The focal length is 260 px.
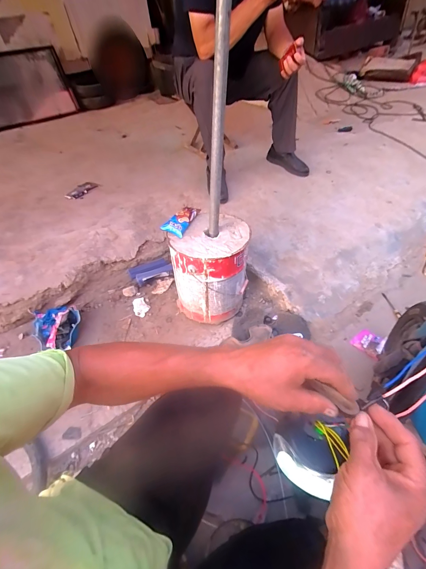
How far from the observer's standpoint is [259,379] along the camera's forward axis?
0.28 metres

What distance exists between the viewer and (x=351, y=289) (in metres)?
1.13

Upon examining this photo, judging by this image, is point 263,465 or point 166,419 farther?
point 263,465

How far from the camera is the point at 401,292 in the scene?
1136mm

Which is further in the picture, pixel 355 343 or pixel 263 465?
pixel 355 343

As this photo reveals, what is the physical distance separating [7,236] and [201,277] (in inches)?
39.40

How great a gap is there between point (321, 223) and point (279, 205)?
25.4 cm

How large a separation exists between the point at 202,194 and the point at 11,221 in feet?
3.24

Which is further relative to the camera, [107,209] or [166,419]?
[107,209]

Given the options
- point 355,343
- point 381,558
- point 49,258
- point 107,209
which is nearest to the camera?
point 381,558

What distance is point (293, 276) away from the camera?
113.6 cm

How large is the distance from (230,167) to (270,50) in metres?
0.56

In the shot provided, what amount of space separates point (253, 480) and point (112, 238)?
3.618 ft

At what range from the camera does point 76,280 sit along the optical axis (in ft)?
3.75

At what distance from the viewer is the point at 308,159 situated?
1.70 m

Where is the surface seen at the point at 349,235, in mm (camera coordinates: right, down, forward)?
(679, -243, 1296)

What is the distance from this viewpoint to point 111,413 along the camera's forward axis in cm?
86.3

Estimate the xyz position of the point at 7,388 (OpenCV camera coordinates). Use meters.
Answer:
(-0.210, 0.106, 0.266)

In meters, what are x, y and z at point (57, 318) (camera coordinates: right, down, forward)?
(-0.628, 0.137, 1.051)

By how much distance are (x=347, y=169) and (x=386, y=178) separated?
9.17 inches

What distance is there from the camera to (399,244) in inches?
51.56

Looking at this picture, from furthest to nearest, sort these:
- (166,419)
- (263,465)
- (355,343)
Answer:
1. (355,343)
2. (263,465)
3. (166,419)

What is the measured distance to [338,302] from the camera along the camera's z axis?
1.10 meters
